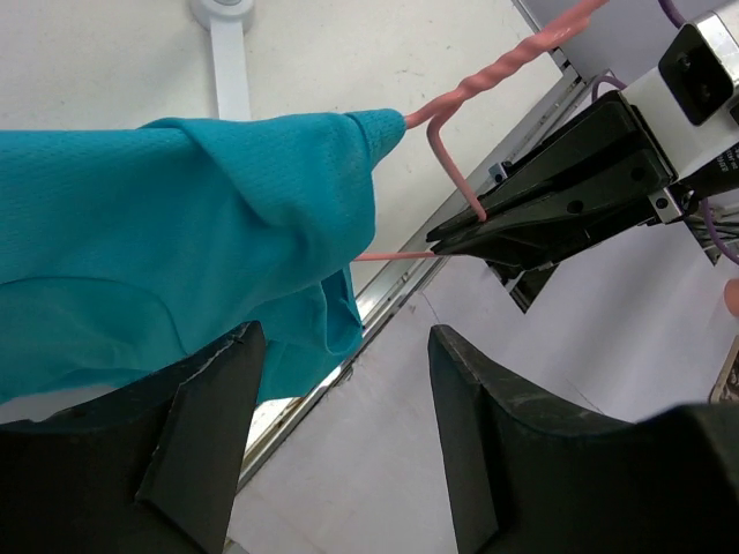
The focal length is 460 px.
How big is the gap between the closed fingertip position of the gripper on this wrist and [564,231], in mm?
182

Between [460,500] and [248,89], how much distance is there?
0.432 meters

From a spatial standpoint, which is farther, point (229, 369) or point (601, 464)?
point (229, 369)

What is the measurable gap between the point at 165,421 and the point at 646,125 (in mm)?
268

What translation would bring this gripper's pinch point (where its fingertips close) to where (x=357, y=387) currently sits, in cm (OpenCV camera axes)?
(0.2, 8.6, 29.3)

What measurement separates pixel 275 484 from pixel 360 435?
0.090 m

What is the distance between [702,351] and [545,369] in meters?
0.333

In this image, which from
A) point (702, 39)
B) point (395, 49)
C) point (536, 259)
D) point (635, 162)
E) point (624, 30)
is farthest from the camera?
point (624, 30)

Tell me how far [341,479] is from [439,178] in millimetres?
338

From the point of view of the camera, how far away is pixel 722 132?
0.217 meters

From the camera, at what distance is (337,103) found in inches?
18.83

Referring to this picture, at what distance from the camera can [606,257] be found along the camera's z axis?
0.627 m

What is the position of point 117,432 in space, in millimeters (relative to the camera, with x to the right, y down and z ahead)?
(-34, 21, 63)

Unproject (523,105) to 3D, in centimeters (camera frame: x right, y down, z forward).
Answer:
(21.6, -23.3, 59.7)

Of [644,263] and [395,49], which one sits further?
[644,263]

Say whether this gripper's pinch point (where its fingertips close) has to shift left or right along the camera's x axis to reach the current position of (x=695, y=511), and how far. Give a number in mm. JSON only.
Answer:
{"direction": "right", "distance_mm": 31}

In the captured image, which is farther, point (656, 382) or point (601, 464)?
point (656, 382)

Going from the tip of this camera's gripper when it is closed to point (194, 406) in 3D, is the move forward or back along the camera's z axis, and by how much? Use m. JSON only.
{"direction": "back", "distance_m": 0.059}

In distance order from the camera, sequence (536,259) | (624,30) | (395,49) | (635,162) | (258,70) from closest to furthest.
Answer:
(635,162) < (536,259) < (258,70) < (395,49) < (624,30)

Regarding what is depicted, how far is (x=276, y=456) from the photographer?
15.83 inches

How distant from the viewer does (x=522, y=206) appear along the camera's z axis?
0.843 ft

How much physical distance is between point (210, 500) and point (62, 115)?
386 mm

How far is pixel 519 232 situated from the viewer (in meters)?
0.271

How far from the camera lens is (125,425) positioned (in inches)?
2.62

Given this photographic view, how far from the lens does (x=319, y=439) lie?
42.0cm

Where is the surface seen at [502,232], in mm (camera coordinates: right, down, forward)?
(83, -29, 266)

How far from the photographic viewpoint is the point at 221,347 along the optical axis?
4.60 inches
